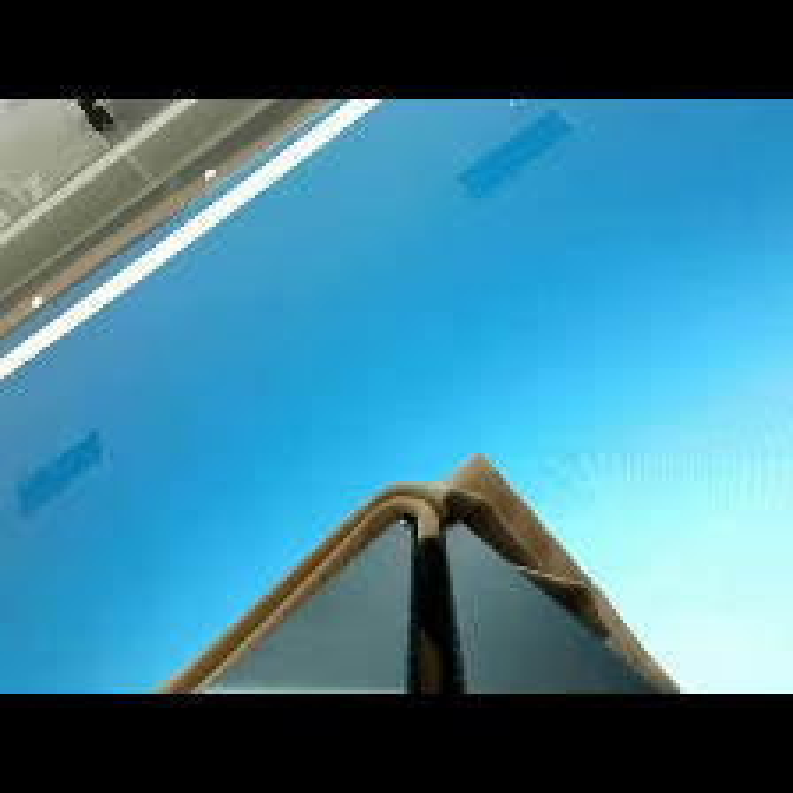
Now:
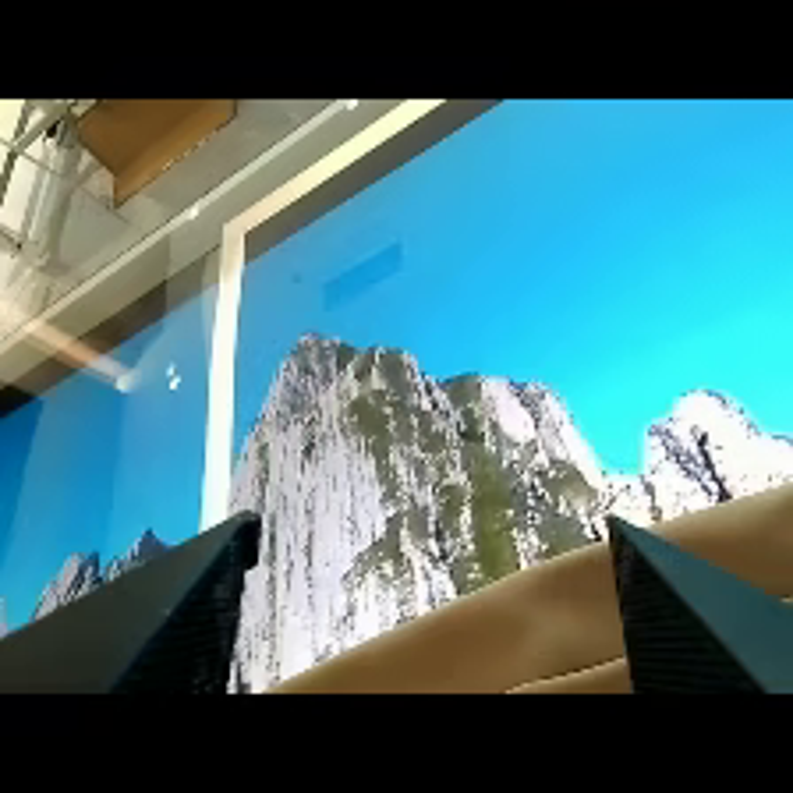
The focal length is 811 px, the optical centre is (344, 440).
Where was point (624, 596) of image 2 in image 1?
on the gripper
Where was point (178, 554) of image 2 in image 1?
on the gripper
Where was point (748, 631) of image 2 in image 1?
on the gripper
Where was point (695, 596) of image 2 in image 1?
on the gripper
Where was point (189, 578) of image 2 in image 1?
on the gripper
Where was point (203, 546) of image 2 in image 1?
on the gripper
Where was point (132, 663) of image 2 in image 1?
on the gripper
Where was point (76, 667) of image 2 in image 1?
on the gripper
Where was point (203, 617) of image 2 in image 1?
on the gripper
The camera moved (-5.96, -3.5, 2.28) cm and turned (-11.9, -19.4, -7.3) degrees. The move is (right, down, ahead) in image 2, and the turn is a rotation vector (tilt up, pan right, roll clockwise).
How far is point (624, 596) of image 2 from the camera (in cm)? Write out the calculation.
Match in image 1: it moves with the camera, so can't triangulate
Depth by eye ≈ 15.3 cm
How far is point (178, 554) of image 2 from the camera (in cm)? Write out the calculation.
Match in image 1: it moves with the camera, so can't triangulate
Depth by eye ≈ 14.2 cm
